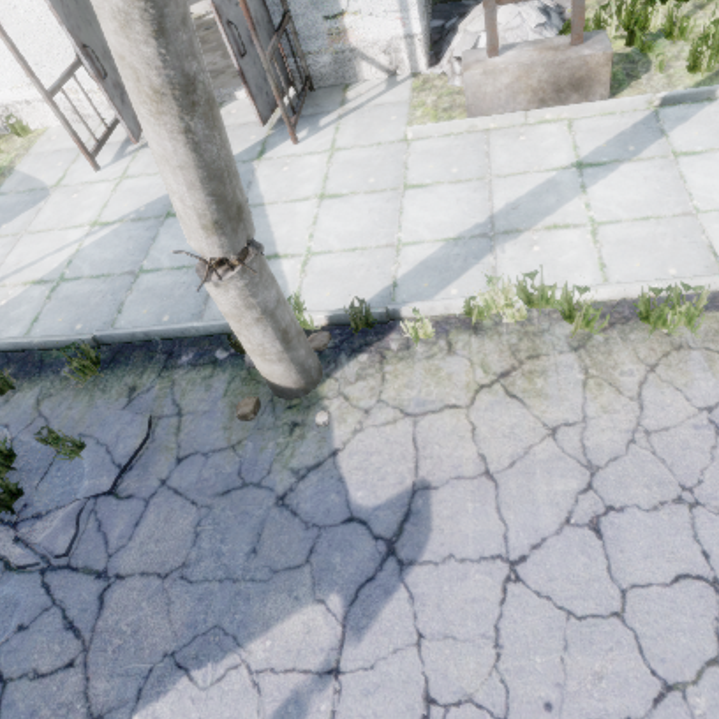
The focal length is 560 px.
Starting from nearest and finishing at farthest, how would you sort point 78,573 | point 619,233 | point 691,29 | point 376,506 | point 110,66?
point 376,506 → point 78,573 → point 619,233 → point 691,29 → point 110,66

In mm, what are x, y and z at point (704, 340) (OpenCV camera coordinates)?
(2829, -153, 4286)

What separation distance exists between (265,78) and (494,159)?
3.54m

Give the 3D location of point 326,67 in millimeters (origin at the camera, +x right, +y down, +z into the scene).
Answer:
(-410, -4253, 8462)

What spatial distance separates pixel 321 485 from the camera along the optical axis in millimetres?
4421

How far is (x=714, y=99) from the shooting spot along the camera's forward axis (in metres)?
6.22

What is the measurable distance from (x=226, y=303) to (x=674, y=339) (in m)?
3.53

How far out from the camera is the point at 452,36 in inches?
328

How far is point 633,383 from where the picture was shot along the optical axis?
13.9 ft

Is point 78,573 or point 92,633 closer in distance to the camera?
point 92,633

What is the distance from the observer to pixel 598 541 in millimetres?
3572

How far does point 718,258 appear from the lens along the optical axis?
15.6ft

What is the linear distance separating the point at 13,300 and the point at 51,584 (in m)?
3.80

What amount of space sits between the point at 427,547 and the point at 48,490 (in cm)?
330

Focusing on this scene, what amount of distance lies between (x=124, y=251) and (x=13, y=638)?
432cm

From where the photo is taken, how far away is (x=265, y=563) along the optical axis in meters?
4.15

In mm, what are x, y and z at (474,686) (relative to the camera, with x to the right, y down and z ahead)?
(706, 1960, 3273)

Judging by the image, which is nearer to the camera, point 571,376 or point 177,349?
point 571,376

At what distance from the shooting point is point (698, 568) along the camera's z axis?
3295mm

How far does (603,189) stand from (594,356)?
2271mm

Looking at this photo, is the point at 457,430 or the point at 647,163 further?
the point at 647,163

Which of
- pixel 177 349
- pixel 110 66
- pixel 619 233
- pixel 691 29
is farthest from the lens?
pixel 110 66

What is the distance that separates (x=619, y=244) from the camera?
5.19 m
